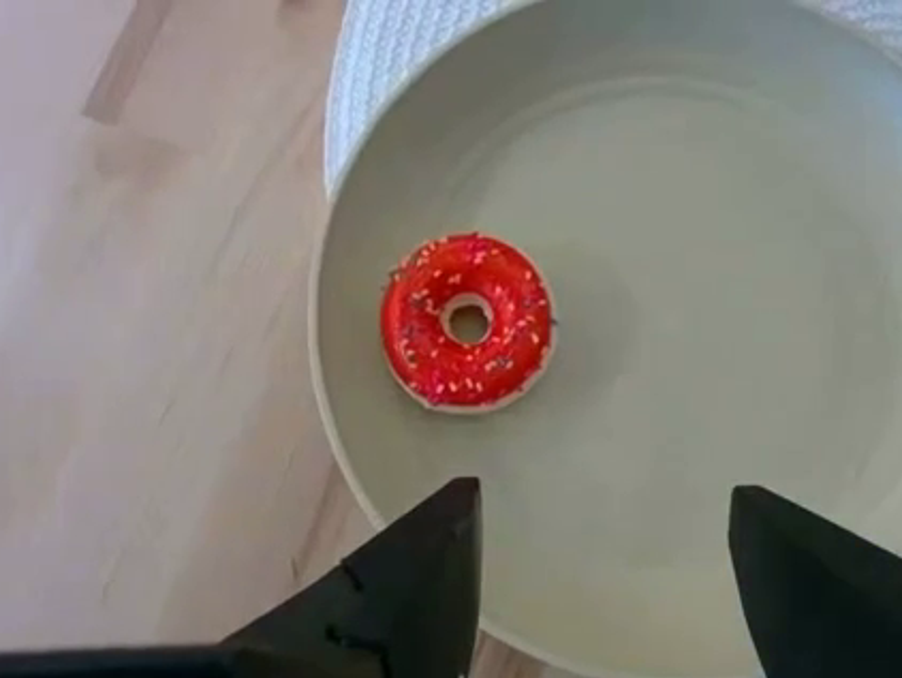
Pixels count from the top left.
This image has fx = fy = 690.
> would 0.12 meters of forward travel leave the gripper short of the mini red donut
nope
> Which way is the mini red donut from the fingertips, left or right, and how far?
left 0.033 meters
> To point my fingers straight at the mini red donut, up or down in my image?
up
